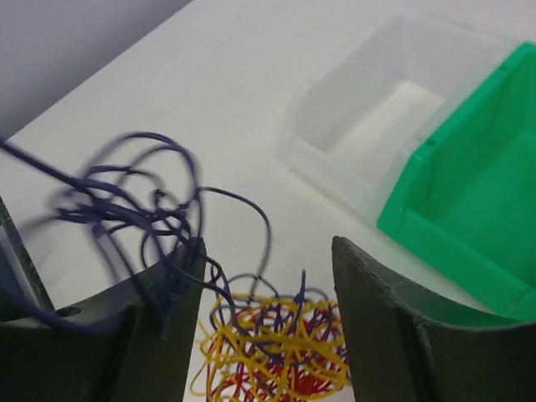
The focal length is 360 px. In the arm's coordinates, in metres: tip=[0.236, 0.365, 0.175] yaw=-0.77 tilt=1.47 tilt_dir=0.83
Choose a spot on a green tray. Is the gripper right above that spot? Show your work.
Green tray: at (505, 208)
Going straight down, the gripper lands at: (319, 330)
Offset right in the image: about 0.159 m
Offset up in the image: about 0.090 m
Image right, in the arm's axes = (cos(yaw), sin(yaw)) = (cos(-0.77), sin(-0.77)) = (0.718, -0.696)
Image up, in the arm's axes = (-sin(yaw), cos(yaw)) = (0.696, 0.718)
Move = offset right * image right + offset up * image up = 0.159 * (0.718, -0.696) + 0.090 * (0.696, 0.718) = (0.177, -0.046) m
Target = tip + move = (0.236, 0.365) + (0.177, -0.046) = (0.413, 0.319) m
Distance to move = sqrt(0.177^2 + (-0.046)^2) = 0.183 m
Lined up (within 0.02 m)? 0.183 >= 0.02, so no
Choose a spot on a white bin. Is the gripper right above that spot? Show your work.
White bin: at (372, 106)
Going straight down, the gripper lands at: (319, 330)
Offset right in the image: about 0.072 m
Offset up in the image: about 0.229 m
Image right, in the arm's axes = (cos(yaw), sin(yaw)) = (cos(-0.77), sin(-0.77)) = (0.718, -0.696)
Image up, in the arm's axes = (-sin(yaw), cos(yaw)) = (0.696, 0.718)
Move = offset right * image right + offset up * image up = 0.072 * (0.718, -0.696) + 0.229 * (0.696, 0.718) = (0.211, 0.114) m
Target = tip + move = (0.236, 0.365) + (0.211, 0.114) = (0.447, 0.479) m
Distance to move = sqrt(0.211^2 + 0.114^2) = 0.240 m
Lined up (within 0.02 m)? 0.240 >= 0.02, so no
